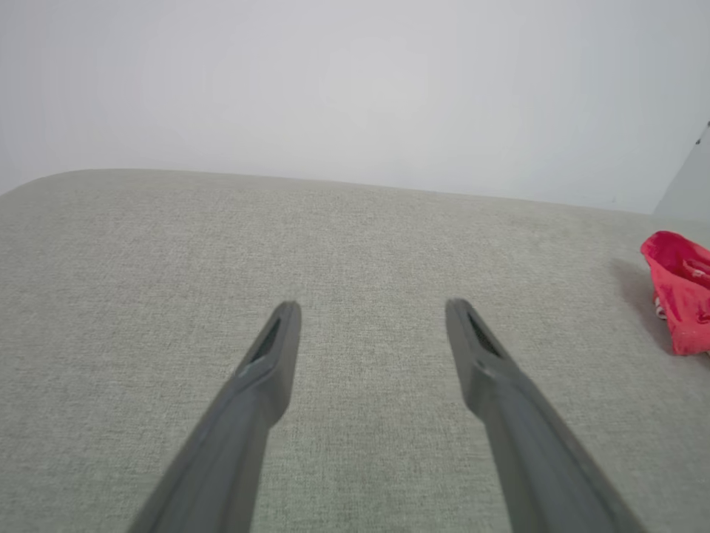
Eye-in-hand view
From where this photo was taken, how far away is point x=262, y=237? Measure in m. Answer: around 0.325 m
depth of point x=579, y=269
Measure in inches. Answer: around 12.7 in
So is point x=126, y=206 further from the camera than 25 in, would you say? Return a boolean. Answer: false
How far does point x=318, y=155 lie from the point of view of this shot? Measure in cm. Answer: around 60.5 cm
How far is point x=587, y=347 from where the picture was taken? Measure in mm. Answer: around 249 mm
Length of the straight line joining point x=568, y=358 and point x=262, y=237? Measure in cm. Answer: around 25.5 cm
